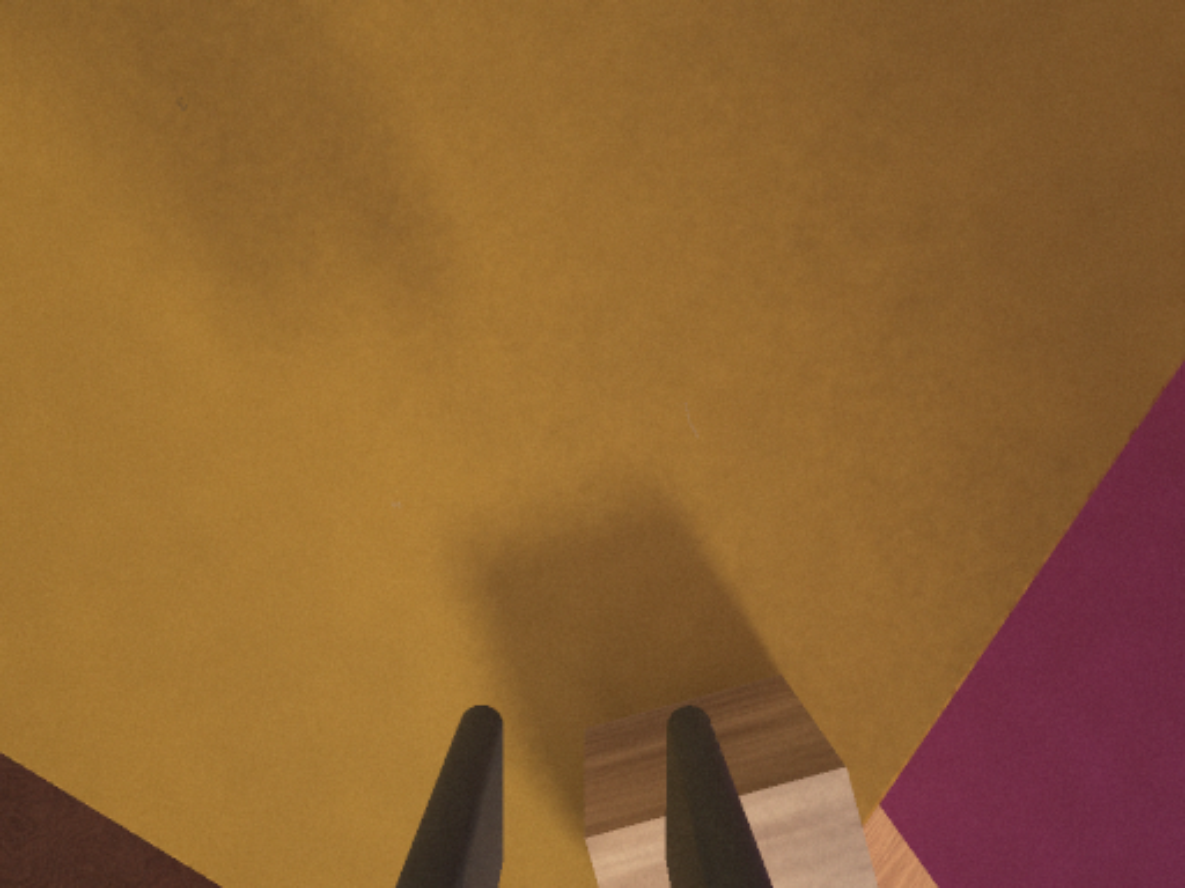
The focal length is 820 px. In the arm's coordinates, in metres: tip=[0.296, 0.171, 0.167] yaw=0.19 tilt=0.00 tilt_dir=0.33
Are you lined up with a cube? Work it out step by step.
Cube: pixel (767, 775)
Going straight down, the gripper lands at: (584, 619)
Gap right in the image ≈ 0.031 m
Gap up in the image ≈ -0.016 m
Image right, in the arm's axes = (cos(yaw), sin(yaw)) = (cos(0.19), sin(0.19)) = (0.982, 0.189)
Image up, in the arm's axes = (-sin(yaw), cos(yaw)) = (-0.189, 0.982)
Move = gap right × image right + gap up × image up = 0.031 × (0.982, 0.189) + (-0.016) × (-0.189, 0.982) = (0.033, -0.010) m
New position = tip + move = (0.296, 0.171) + (0.033, -0.010) = (0.329, 0.161) m
Distance to move = √(0.033² + (-0.010)²) = 0.034 m
Lined up (within 0.02 m)? 0.034 ≥ 0.02, so no
